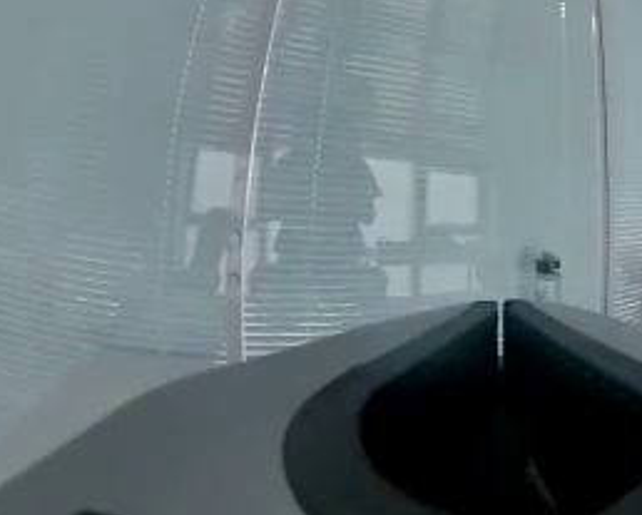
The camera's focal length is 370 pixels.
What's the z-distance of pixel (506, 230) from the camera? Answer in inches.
About 37.8 inches from the camera.

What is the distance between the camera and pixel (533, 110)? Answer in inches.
Pixel (533, 110) sits about 36.1 inches away.

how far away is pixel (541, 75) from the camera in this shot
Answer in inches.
It's 35.4 inches away.

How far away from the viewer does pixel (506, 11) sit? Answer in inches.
Somewhere near 34.0 inches.

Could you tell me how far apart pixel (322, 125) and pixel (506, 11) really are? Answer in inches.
Best guess: 26.3 inches.

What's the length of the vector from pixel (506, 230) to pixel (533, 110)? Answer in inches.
About 14.9 inches apart.

